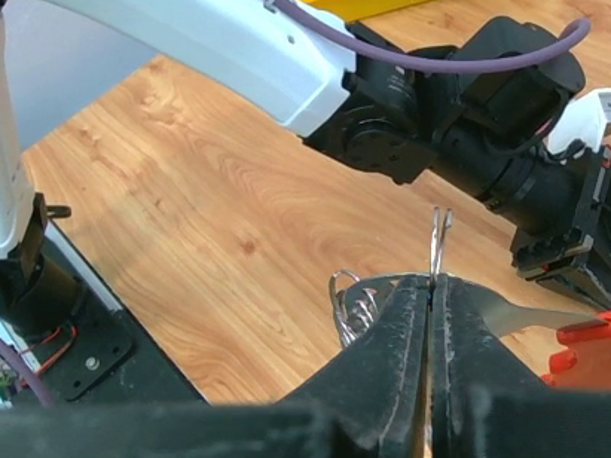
**Straight-line distance, the spot at (528, 207) to the spot at (124, 318) in mm?**
385

**how far apart the spot at (290, 61) and the spot at (78, 335)
(Unit: mm)**
373

**Relative to the camera, is the spot at (198, 324) nearer than the spot at (290, 61)?**
no

**Between the spot at (78, 335) and the spot at (528, 207), which is nearer the lens?**
spot at (528, 207)

**Tell me the distance from the viewpoint to the spot at (124, 318). (Unit: mm)**
624

**At what distance from the camera does the spot at (587, 149) appear in mm?**
437

